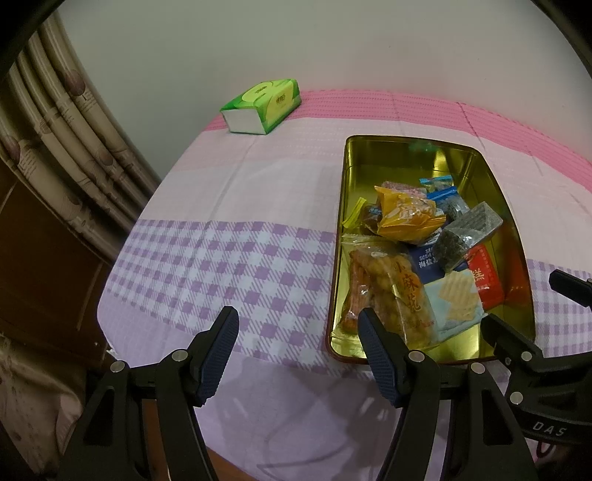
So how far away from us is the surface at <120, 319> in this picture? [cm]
roughly 23.4 cm
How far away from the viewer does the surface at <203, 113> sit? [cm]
roughly 54.1 cm
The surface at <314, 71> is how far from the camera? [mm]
roughly 386 mm
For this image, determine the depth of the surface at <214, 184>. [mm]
roughly 317 mm
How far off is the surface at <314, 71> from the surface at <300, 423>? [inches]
roughly 23.1 in
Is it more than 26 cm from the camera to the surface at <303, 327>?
no
